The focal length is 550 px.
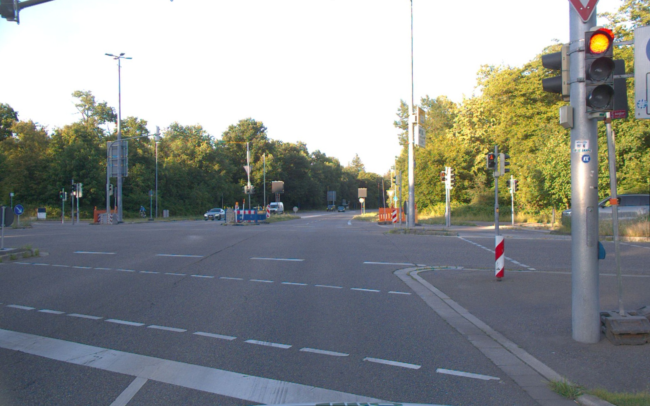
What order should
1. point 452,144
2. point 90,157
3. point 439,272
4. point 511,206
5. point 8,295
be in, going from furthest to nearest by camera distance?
1. point 90,157
2. point 452,144
3. point 511,206
4. point 439,272
5. point 8,295

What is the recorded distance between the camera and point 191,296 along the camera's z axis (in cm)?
866

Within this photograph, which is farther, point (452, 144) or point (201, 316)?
point (452, 144)

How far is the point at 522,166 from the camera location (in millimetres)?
48696

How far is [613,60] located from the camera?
19.9ft

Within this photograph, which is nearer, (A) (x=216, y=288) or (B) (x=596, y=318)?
(B) (x=596, y=318)

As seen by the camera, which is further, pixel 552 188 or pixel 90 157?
pixel 90 157

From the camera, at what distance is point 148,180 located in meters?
79.7

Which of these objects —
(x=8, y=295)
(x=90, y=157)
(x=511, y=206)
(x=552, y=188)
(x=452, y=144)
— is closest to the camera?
(x=8, y=295)

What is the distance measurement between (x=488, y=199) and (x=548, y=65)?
51.2 metres

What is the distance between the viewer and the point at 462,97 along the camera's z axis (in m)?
66.8

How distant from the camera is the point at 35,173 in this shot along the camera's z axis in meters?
65.6

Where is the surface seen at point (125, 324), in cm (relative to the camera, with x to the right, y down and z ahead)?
(-252, 147, 672)

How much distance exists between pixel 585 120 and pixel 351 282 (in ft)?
17.5

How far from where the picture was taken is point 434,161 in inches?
2438

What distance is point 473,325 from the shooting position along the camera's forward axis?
22.5ft

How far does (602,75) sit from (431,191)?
54.8 meters

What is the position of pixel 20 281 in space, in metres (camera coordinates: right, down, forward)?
(-5.97, 1.50, 10.52)

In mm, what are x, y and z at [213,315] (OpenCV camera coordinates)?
(-1554, 1474, 7279)

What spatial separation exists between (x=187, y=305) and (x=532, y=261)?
8595 millimetres

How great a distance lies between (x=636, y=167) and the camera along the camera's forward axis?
129 feet

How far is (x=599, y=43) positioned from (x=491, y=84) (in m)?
63.4

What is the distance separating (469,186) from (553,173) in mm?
20162
